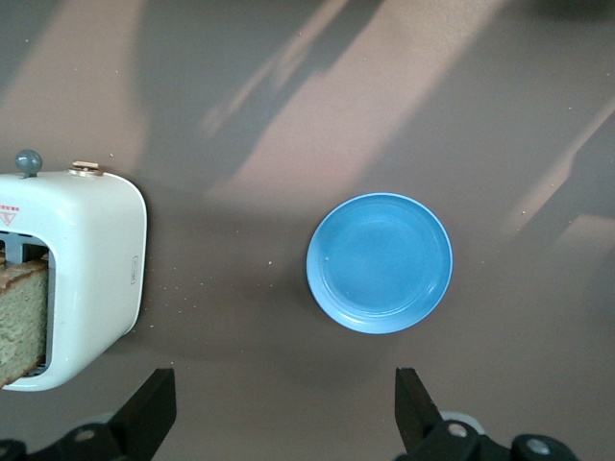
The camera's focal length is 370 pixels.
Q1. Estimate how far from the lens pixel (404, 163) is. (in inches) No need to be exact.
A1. About 20 inches.

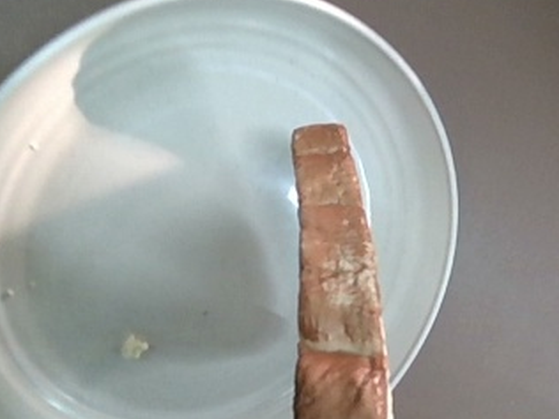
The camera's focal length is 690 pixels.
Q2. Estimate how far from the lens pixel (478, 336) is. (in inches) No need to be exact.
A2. About 15 inches.

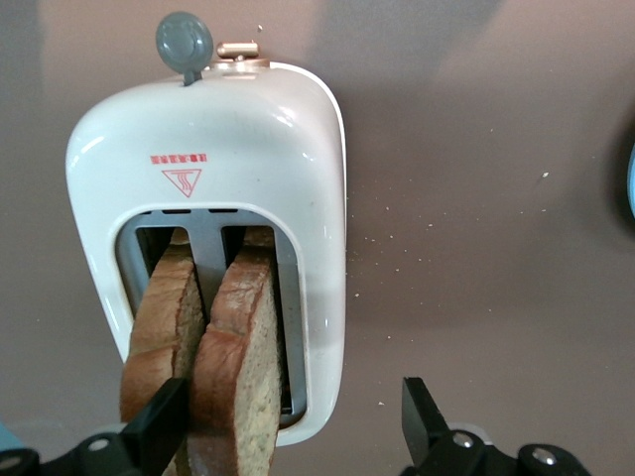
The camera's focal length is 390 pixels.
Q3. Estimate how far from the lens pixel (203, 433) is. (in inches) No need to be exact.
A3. About 6 inches.

